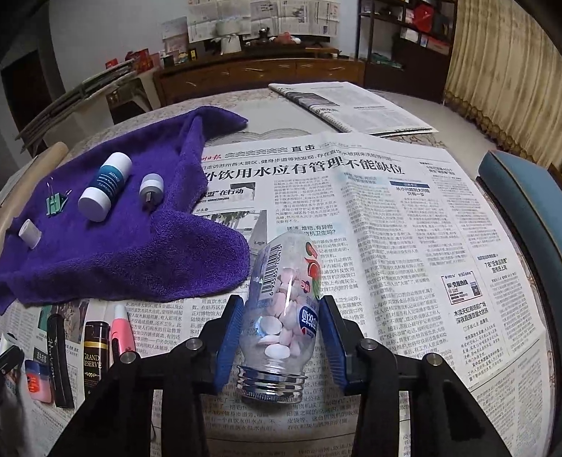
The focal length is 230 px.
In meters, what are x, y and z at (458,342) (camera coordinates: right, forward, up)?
(0.114, 0.097, -0.070)

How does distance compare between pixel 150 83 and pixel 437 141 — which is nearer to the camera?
pixel 437 141

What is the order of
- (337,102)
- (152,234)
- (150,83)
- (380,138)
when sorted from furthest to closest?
1. (150,83)
2. (337,102)
3. (380,138)
4. (152,234)

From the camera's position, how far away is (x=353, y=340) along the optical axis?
0.075m

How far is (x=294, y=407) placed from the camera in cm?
8.9

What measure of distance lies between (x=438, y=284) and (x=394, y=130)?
226 millimetres

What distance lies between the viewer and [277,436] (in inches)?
3.08

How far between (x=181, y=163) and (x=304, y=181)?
105mm

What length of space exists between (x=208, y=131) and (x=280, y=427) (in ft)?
0.963

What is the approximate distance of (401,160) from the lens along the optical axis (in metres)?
0.221

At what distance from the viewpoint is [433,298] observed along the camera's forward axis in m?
0.119

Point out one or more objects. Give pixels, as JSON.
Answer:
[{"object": "blue chair", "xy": [525, 198]}]

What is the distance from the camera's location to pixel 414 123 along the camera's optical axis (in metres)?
0.292

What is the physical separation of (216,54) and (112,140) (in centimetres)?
179.0

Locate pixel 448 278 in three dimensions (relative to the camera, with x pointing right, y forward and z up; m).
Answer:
(0.121, 0.128, -0.034)

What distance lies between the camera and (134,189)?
0.202m

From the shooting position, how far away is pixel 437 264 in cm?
13.6

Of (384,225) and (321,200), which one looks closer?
(384,225)
